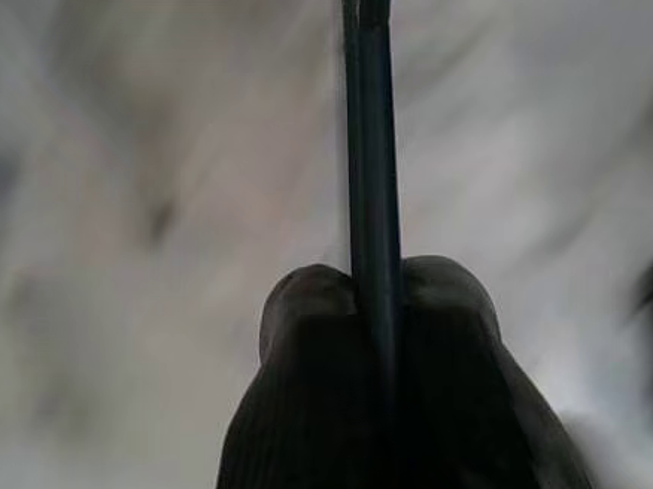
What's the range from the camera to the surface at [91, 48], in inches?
32 inches.
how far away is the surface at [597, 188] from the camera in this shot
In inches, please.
25 inches.
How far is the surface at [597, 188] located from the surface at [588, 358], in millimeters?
180 millimeters.
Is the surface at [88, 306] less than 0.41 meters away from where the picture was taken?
No.
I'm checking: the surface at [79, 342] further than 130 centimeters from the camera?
No.
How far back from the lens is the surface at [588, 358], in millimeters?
640 millimeters.
